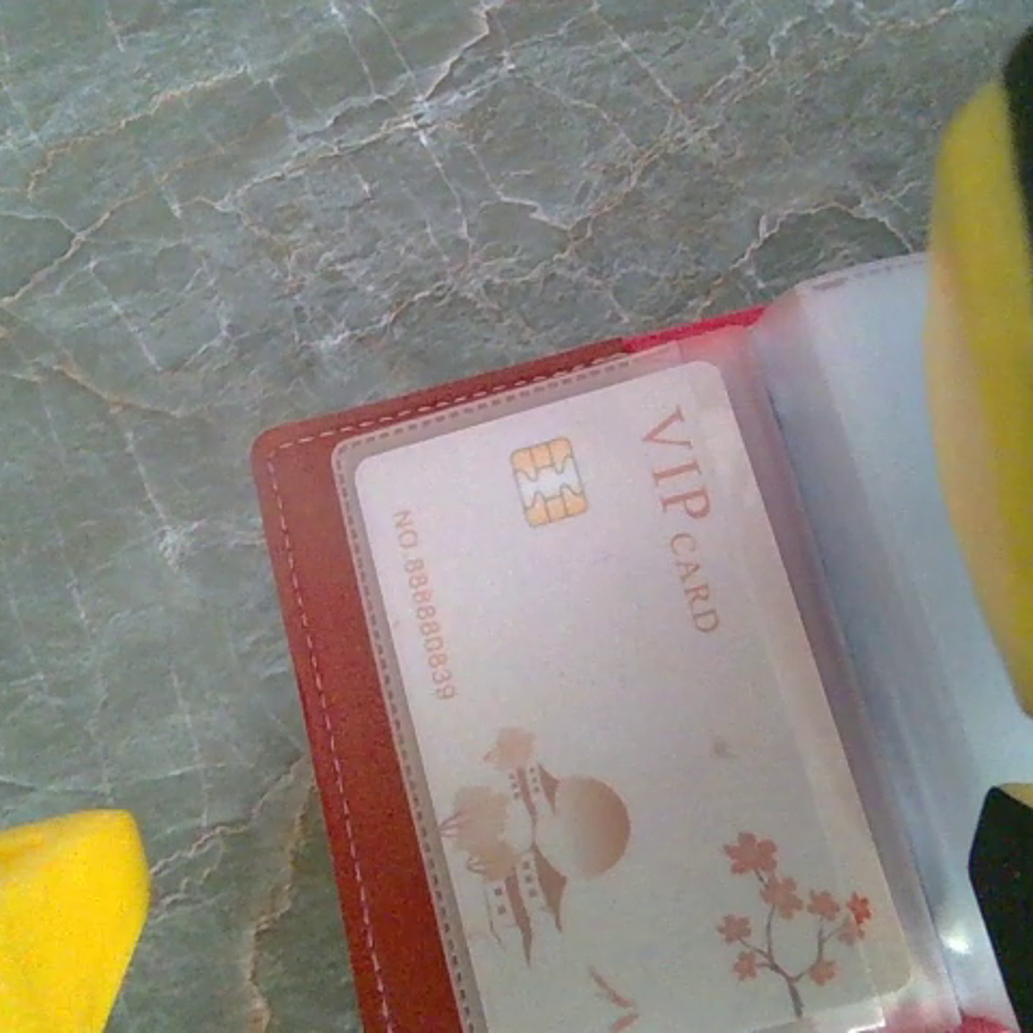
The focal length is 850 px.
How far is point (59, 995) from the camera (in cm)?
8.0
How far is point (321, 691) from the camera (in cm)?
11.8
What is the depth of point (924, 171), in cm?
13.0
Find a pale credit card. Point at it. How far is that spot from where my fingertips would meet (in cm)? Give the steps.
Where the fingertips would meet: pixel (555, 831), depth ≈ 9.4 cm
Pale credit card: pixel (638, 805), depth ≈ 11.0 cm
Forward = object depth - fingertip depth = 11.0 - 9.4 = 1.6 cm
Right of the fingertips ≈ 1.1 cm
Down from the fingertips ≈ 0.3 cm
Distance = sqrt(forward^2 + right^2 + down^2) = sqrt(1.6^2 + 1.1^2 + 0.3^2) = 2.0 cm
